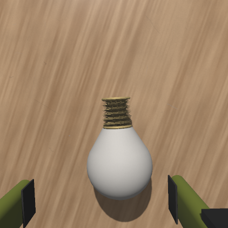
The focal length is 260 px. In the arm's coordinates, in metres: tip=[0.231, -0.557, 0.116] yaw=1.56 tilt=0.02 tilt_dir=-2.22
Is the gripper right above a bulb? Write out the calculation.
Bulb: at (119, 155)
Where the gripper would land: (104, 174)
Error right in the picture ~ 0.012 m
Error up in the picture ~ 0.015 m
Picture right, in the arm's axes = (cos(yaw), sin(yaw)) = (cos(1.56), sin(1.56)) = (0.011, 1.000)
Picture up, in the arm's axes = (-sin(yaw), cos(yaw)) = (-1.000, 0.011)
Move = error right * picture right + error up * picture up = 0.012 * (0.011, 1.000) + 0.015 * (-1.000, 0.011) = (-0.015, 0.012) m
Goal = tip + move = (0.231, -0.557) + (-0.015, 0.012) = (0.216, -0.545) m
Length of the move = sqrt((-0.015)**2 + 0.012**2) = 0.019 m
Lined up (within 0.02 m)? 0.019 < 0.02, so yes
